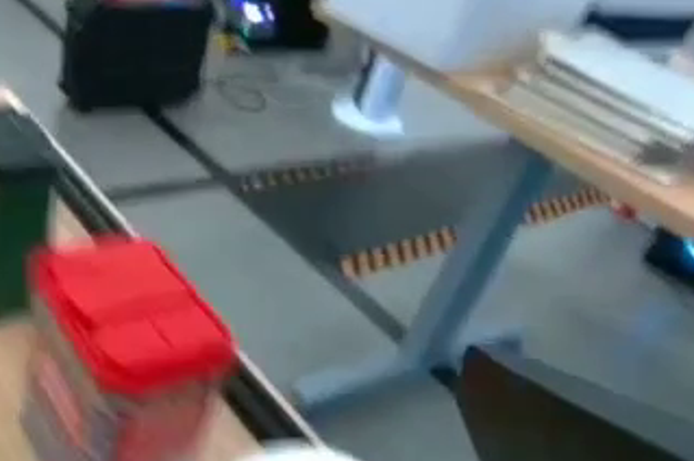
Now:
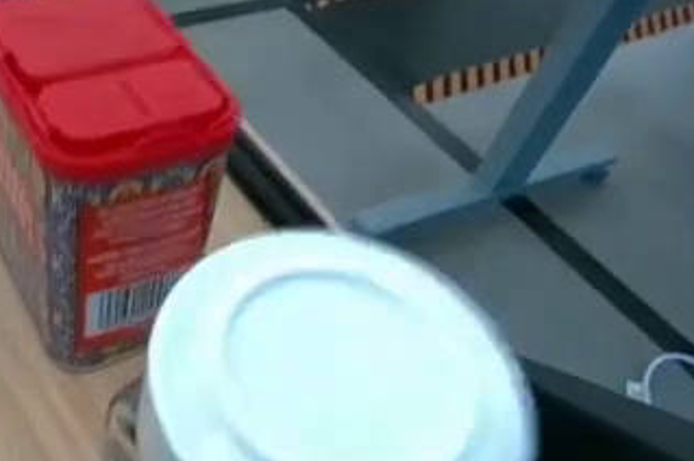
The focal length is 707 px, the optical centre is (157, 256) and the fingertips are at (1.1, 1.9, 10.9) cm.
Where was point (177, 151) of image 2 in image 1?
[192, 374]
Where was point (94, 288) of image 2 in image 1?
out of view
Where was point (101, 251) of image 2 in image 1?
[131, 447]
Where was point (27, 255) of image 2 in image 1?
[65, 445]
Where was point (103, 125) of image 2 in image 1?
[142, 356]
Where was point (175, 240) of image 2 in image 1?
[185, 437]
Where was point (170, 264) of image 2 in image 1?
[180, 455]
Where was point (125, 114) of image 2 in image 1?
[157, 348]
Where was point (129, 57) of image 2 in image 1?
[154, 301]
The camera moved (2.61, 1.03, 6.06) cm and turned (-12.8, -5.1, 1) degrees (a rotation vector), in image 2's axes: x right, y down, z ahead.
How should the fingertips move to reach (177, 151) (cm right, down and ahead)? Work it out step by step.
Same point in image 1: (192, 374)
Lens distortion: small
Without the rotation = (192, 374) rotated by (12.8, 5.1, -1) degrees = (256, 214)
Disparity in x = 256 - 177 = 79 px
Pixels from centre = 256 - 157 = 99 px
Depth = (focal length * move right - pixels from centre * move ahead) / disparity = (707 * 2.61 - 99 * 6.06) / 79 = (1845.27 - 599.94) / 79 = 1245.33 / 79 = 15.8 cm
Right of the camera = (x - centre x) * depth / focal length = (177 - 157) * 15.8 / 707 = 0.4 cm
Down from the camera = (y - centre y) * depth / focal length = (151 - 256) * 15.8 / 707 = -2.3 cm
From the fingertips = (right, down, depth) - fingertips = (0.4, -2.3, 15.8) - (1.1, 1.9, 10.9) = (-0.7, -4.2, 4.9) cm
Would the fingertips close on that exact spot? no
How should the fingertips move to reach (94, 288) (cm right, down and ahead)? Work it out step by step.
Same point in image 1: out of view, so can't triangulate
Depth ≈ 17.5 cm
Right of the camera = (x - centre x) * depth / focal length = (94 - 157) * 17.5 / 707 = -1.6 cm
Down from the camera = (y - centre y) * depth / focal length = (288 - 256) * 17.5 / 707 = 0.8 cm
From the fingertips = (right, down, depth) - fingertips = (-1.6, 0.8, 17.5) - (1.1, 1.9, 10.9) = (-2.7, -1.1, 6.6) cm
Would the fingertips close on that exact spot? no
